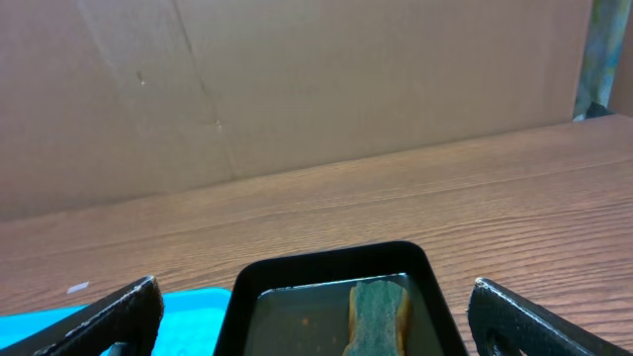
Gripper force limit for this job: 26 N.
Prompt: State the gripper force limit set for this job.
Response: The gripper force limit is 26 N.

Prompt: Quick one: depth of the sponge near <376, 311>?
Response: Around 267 millimeters.

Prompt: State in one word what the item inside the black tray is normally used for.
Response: Cleaning

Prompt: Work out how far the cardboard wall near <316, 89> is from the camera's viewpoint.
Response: Around 576 millimeters.

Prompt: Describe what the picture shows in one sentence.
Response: A black tray holding a sponge-like item with a dark green top sits on a wooden surface beside a bright blue object, with a cardboard panel behind and two dark gripper fingers at the lower edges.

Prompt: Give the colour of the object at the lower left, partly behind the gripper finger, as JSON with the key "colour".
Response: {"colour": "blue"}

